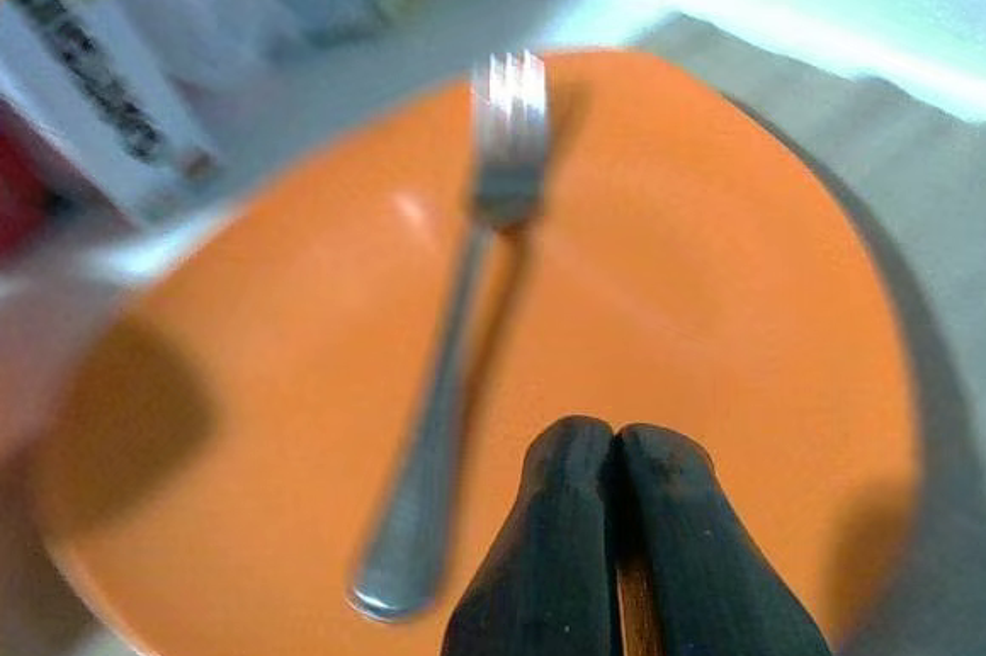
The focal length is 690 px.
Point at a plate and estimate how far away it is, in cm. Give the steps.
Pixel: (692, 291)
Edges: (43, 524), (886, 298)
Size in pixels = √((886 − 43)² + (524 − 298)²) = 873 px
Real size ≈ 23.5 cm
Distance from the camera = focal length × real size ÷ size in pixels = 690 × 23.5 ÷ 873 = 18.6 cm
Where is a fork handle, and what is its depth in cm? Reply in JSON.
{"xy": [398, 571], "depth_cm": 16.7}
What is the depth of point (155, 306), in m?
0.237
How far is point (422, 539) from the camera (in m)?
0.172
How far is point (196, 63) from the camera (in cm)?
28.0
